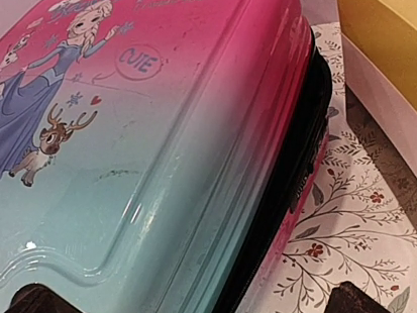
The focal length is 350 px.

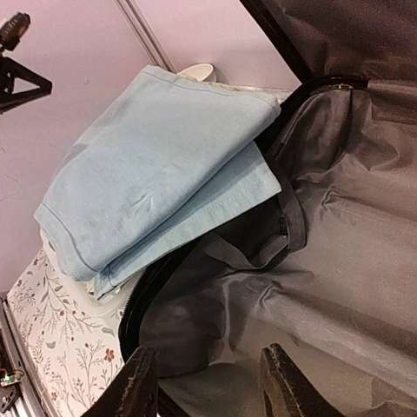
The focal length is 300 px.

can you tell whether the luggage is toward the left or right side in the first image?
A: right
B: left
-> B: left
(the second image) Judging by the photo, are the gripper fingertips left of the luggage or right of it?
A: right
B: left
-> B: left
